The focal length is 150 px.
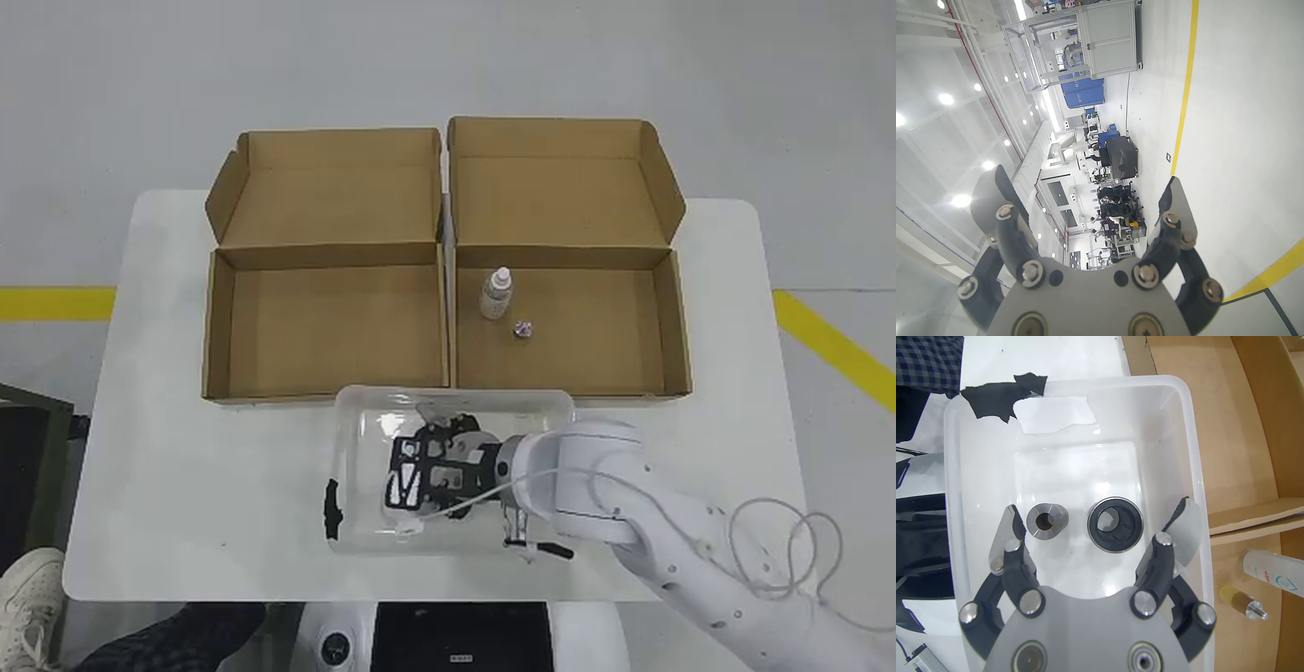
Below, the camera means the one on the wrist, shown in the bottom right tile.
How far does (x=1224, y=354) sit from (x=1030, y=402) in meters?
0.330

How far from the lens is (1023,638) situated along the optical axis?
0.048m

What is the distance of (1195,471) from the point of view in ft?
0.369

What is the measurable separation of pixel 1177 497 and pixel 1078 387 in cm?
12.2

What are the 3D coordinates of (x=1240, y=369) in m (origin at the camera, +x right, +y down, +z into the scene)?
(0.246, -0.214, 0.220)

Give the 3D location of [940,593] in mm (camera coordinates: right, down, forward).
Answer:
(-464, 290, 431)

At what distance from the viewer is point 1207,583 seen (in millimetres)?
108

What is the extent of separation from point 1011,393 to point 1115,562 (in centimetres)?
21.1

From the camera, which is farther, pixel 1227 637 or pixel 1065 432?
pixel 1227 637

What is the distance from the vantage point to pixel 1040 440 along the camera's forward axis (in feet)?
0.650

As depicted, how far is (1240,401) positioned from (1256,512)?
0.179 metres

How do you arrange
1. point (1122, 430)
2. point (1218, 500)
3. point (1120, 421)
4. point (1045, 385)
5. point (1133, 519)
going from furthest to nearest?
point (1218, 500)
point (1122, 430)
point (1120, 421)
point (1133, 519)
point (1045, 385)

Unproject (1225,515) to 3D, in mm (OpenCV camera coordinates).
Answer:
(164, 22, 180)

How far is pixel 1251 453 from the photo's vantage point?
0.700ft

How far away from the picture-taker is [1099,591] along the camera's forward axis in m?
0.203

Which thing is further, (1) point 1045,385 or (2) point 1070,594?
(2) point 1070,594

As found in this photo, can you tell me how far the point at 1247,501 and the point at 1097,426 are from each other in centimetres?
24.4

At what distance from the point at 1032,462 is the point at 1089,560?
0.154 meters

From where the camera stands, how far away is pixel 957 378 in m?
0.311

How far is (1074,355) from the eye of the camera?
221 millimetres

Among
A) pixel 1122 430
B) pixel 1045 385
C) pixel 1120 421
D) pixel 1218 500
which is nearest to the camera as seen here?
pixel 1045 385

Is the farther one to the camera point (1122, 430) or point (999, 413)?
point (1122, 430)

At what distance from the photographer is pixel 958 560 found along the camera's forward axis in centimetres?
11.5
